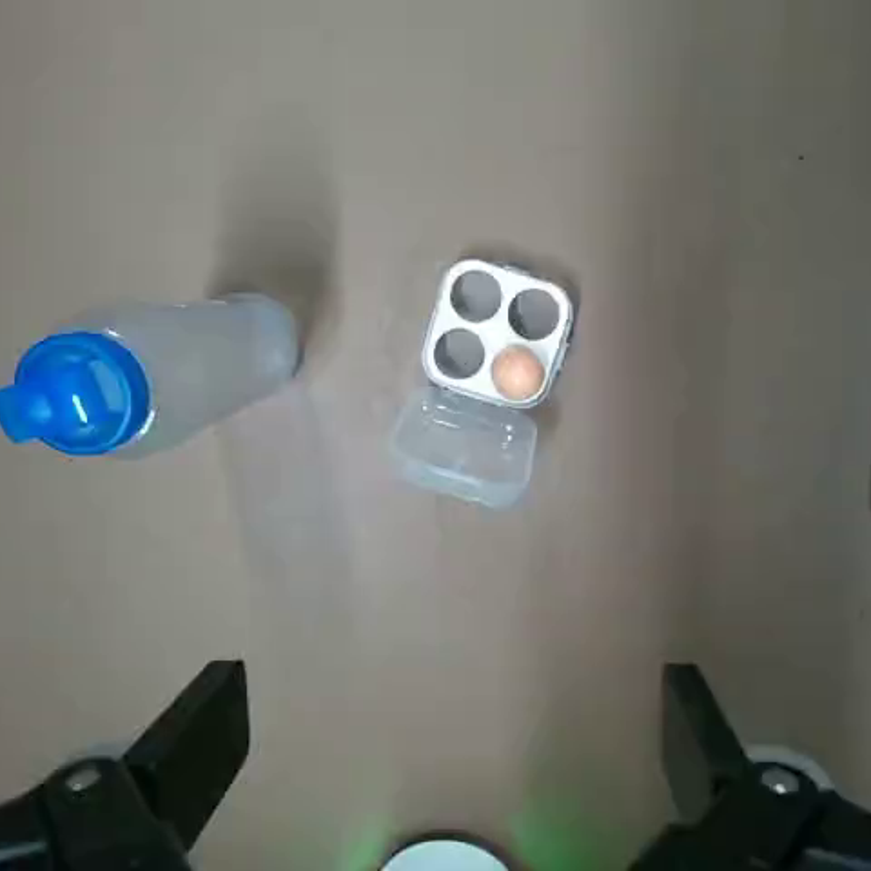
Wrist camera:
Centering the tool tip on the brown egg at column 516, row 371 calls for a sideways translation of 16mm to the right.
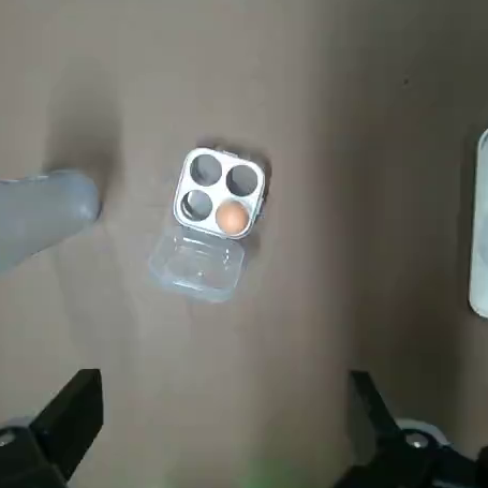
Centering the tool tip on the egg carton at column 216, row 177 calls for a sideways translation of 42mm to the left.
